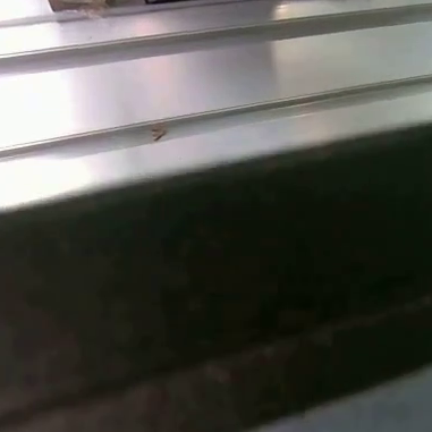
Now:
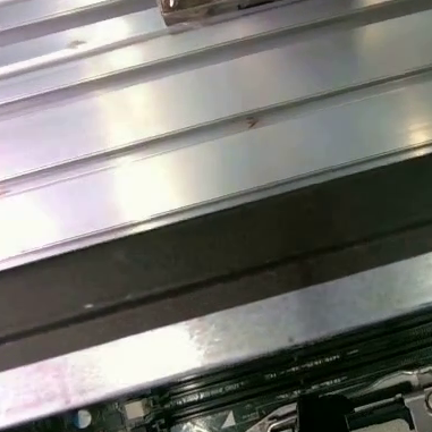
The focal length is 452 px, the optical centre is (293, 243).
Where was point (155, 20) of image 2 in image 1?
[39, 3]
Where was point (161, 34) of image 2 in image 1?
[45, 20]
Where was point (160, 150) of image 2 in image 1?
[36, 160]
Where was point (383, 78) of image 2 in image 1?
[310, 96]
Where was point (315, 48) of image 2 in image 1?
[235, 56]
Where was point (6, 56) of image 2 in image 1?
out of view
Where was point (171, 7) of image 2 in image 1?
out of view
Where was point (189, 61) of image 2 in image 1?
[81, 56]
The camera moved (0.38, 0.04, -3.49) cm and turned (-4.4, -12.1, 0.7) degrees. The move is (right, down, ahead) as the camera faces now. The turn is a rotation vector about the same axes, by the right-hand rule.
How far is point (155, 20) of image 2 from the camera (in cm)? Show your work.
Same point in image 1: (39, 3)
Lens distortion: small
Without the rotation = (39, 3) rotated by (4.4, 12.1, -0.7) degrees = (142, -16)
Shift in y = -16 - 20 = -36 px
Pixels from centre = -16 - 243 = -259 px
Depth = (focal length * move down - pixels from centre * move ahead) / shift = (452 * 0.04 - (-259) * (-3.49)) / (-36) = (18.08 - 903.91) / (-36) = -885.83 / (-36) = 24.6 cm
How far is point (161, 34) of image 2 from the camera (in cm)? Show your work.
Same point in image 1: (45, 20)
Lens distortion: small
Without the rotation = (45, 20) rotated by (4.4, 12.1, -0.7) degrees = (148, 0)
Shift in y = 0 - 34 = -34 px
Pixels from centre = 0 - 243 = -243 px
Depth = (focal length * move down - pixels from centre * move ahead) / shift = (452 * 0.04 - (-243) * (-3.49)) / (-34) = (18.08 - 848.07) / (-34) = -829.99 / (-34) = 24.4 cm
